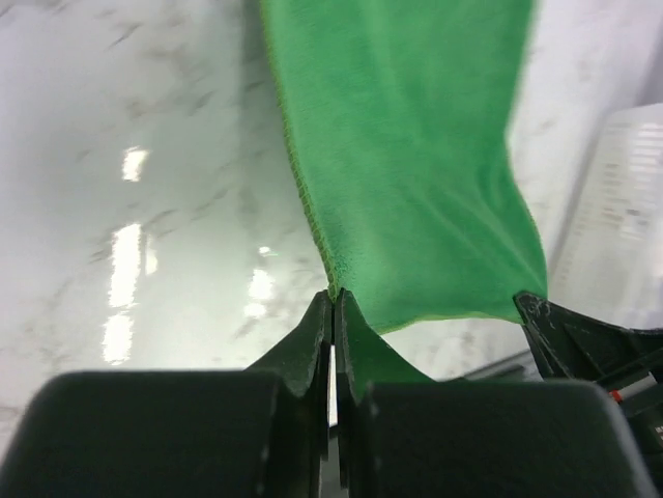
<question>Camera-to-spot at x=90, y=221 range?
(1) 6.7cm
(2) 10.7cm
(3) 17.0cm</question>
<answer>3</answer>
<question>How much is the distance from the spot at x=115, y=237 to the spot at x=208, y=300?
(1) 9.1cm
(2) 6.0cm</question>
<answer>2</answer>
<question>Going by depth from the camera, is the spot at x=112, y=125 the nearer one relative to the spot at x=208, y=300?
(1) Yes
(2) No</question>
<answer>1</answer>
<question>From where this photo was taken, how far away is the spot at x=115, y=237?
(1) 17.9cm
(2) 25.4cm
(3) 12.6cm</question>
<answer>1</answer>
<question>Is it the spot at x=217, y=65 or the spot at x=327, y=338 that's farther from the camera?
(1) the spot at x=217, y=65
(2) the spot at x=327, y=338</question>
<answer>1</answer>
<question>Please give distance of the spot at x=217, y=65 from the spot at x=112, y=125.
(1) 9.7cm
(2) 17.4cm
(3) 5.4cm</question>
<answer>3</answer>
